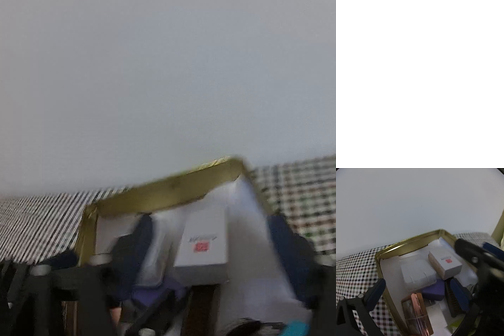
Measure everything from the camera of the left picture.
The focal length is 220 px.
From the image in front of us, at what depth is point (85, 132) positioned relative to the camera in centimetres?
29.2

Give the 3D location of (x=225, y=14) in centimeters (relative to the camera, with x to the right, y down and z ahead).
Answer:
(4.8, -14.8, 16.8)

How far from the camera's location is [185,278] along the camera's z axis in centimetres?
18.1

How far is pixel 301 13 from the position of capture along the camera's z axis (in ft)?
0.47

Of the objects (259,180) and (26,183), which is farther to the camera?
(26,183)

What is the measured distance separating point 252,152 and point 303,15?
180mm

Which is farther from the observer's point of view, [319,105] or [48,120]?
[48,120]

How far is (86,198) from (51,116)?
0.512ft

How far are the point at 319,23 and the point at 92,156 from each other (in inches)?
13.55

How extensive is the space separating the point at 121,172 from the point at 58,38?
213mm

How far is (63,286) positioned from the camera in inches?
2.86

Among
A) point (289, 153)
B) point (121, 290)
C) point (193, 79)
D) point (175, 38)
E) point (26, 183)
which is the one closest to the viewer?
point (121, 290)

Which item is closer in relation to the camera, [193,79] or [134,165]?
[193,79]

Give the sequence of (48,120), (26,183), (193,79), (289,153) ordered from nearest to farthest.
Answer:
(193,79)
(289,153)
(48,120)
(26,183)

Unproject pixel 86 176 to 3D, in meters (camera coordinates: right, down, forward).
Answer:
(-0.140, 0.015, 0.357)

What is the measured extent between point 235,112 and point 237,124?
0.054 ft

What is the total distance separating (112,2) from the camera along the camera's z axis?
0.587ft

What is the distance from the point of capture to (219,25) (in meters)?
0.18

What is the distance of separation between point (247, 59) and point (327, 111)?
0.12 metres

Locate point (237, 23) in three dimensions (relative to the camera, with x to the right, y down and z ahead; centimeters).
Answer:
(6.1, -14.0, 17.1)

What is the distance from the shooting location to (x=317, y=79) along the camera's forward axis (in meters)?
0.18

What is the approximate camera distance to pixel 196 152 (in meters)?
0.28

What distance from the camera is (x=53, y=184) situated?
15.43 inches
